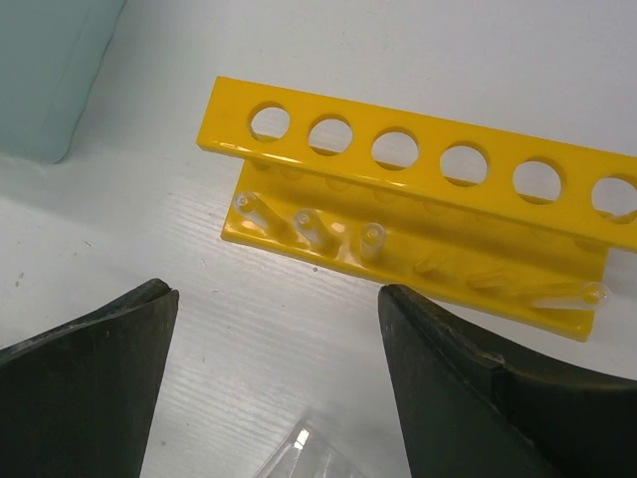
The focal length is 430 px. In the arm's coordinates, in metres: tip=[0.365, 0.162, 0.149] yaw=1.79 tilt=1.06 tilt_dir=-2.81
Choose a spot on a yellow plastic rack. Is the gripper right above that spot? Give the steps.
Yellow plastic rack: pixel (501, 251)
Spot straight below the gripper: (317, 302)
Error right in the picture ≈ 0.113 m
Error up in the picture ≈ 0.030 m
Picture right, in the arm's axes = (cos(yaw), sin(yaw)) = (cos(1.79), sin(1.79)) = (-0.217, 0.976)
Picture up, in the arm's axes = (-sin(yaw), cos(yaw)) = (-0.976, -0.217)
Move = error right × picture right + error up × picture up = 0.113 × (-0.217, 0.976) + 0.030 × (-0.976, -0.217) = (-0.054, 0.104) m
Target = tip + move = (0.365, 0.162) + (-0.054, 0.104) = (0.311, 0.266) m
Distance to move = √((-0.054)² + 0.104²) = 0.117 m
Lined up (within 0.02 m)? 0.117 ≥ 0.02, so no
